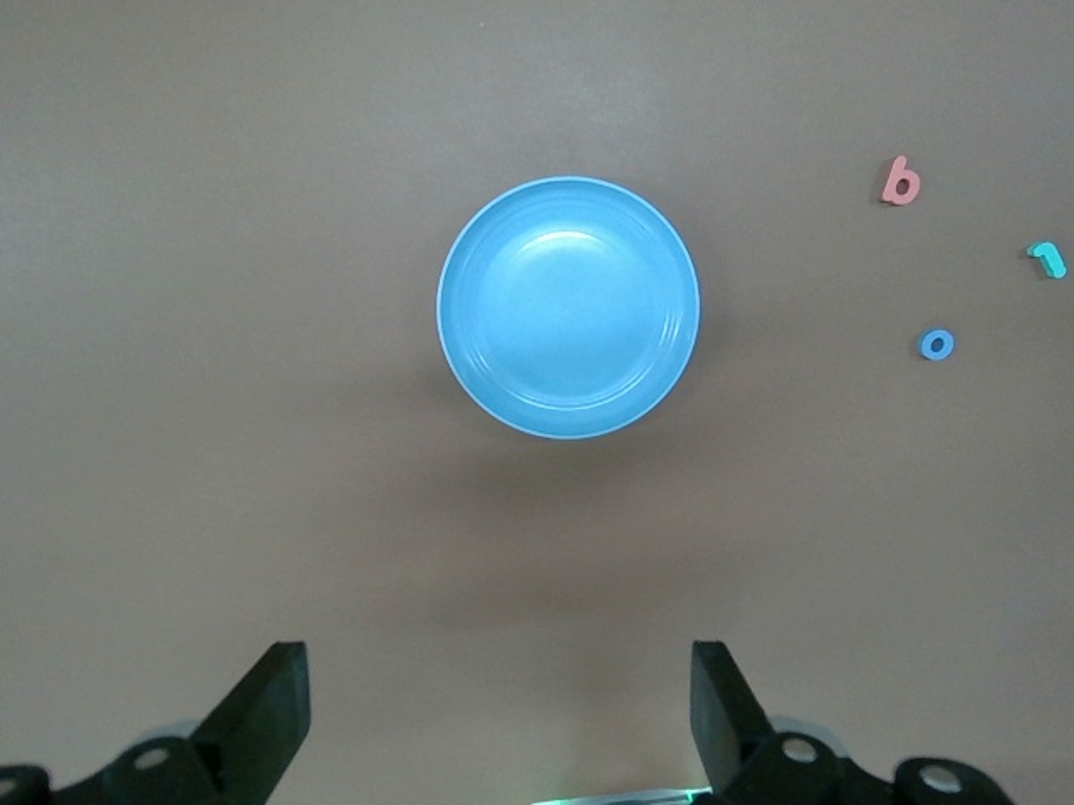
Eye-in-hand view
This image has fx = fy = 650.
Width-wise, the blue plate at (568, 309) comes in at 196 mm.
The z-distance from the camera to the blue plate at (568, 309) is 507 mm.
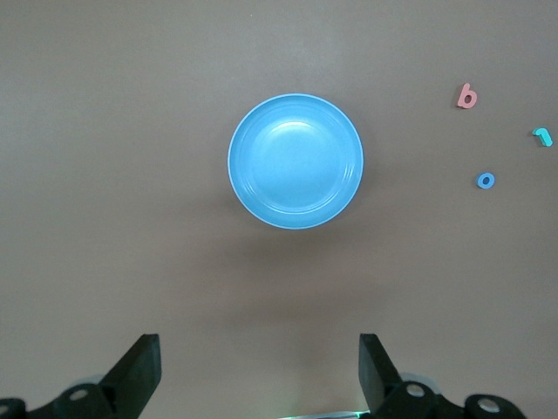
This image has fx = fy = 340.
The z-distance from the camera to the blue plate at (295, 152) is 507 mm.
